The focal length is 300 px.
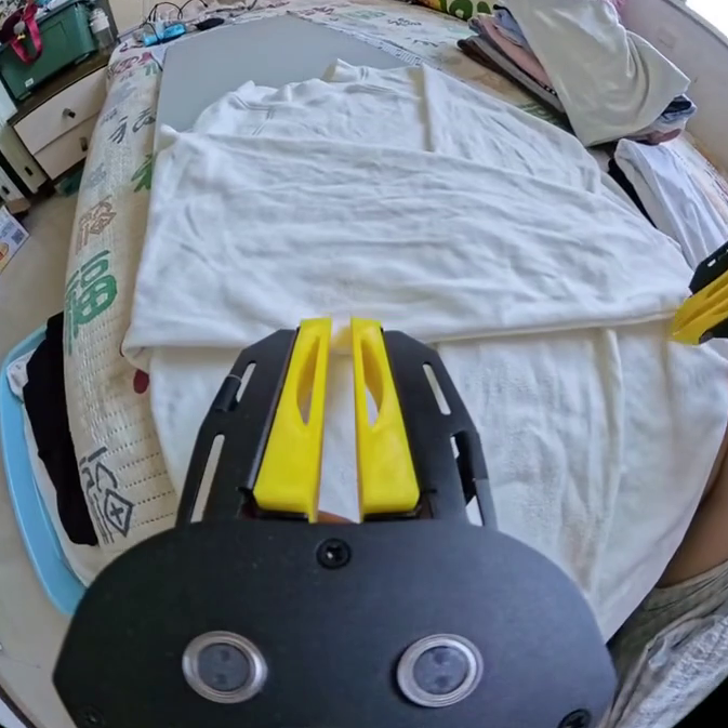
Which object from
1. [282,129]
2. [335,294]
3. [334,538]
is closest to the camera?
[334,538]

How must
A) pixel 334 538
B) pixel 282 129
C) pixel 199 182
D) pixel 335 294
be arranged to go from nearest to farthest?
1. pixel 334 538
2. pixel 335 294
3. pixel 199 182
4. pixel 282 129

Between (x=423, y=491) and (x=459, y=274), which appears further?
(x=459, y=274)

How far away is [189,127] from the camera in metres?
0.29

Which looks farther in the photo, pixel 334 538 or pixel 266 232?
pixel 266 232

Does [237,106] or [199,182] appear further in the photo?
[237,106]

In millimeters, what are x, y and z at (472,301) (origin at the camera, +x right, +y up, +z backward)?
(72, 40, -190)

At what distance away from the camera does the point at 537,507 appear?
0.16 meters

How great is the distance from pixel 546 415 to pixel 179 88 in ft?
2.42

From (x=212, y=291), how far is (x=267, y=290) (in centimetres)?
4.0

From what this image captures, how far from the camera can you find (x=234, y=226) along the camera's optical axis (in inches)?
8.49

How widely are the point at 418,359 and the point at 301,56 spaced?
2.208 ft

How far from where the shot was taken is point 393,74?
0.34 metres

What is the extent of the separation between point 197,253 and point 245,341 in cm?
9.4

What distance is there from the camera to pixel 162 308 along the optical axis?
17.7 cm

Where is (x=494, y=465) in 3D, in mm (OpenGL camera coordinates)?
(78, -62, -170)

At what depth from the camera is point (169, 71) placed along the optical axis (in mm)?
384

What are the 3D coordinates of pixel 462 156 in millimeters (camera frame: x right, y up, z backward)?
(111, 217, -265)

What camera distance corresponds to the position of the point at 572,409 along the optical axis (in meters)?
0.18

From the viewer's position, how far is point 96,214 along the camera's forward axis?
262 mm

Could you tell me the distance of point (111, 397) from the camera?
189 mm

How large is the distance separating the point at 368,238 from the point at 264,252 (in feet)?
0.25

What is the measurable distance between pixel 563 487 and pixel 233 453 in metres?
0.20
